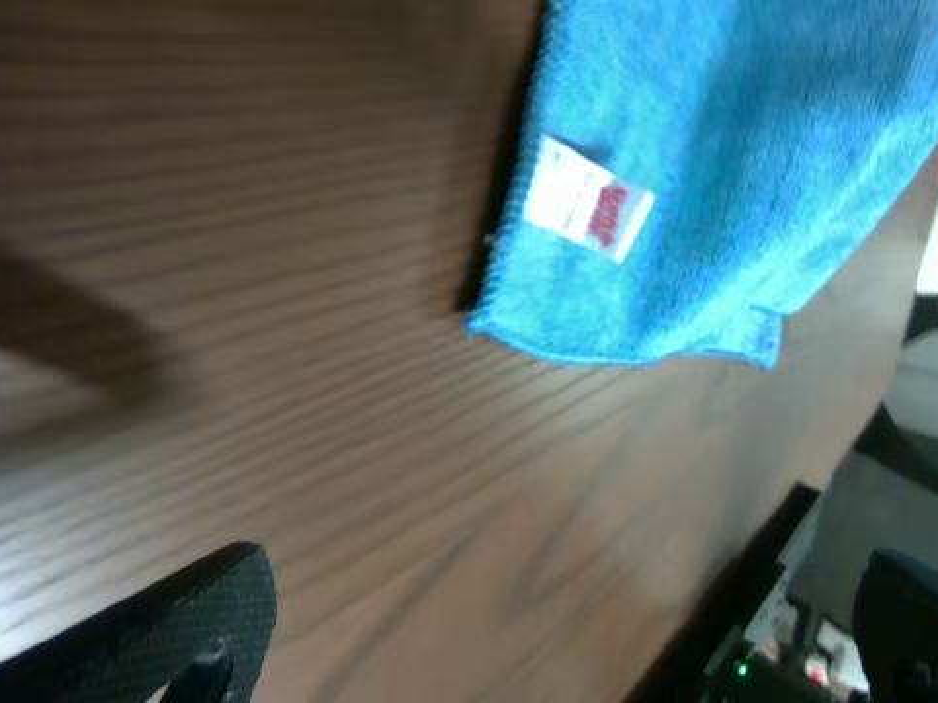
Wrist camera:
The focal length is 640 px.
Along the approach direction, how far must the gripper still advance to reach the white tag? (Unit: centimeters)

9.7 cm

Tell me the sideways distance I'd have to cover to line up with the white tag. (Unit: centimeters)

Right by 0.8 cm

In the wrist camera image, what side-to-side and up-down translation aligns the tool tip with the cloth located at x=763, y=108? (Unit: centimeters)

Right by 6.9 cm and up by 5.3 cm

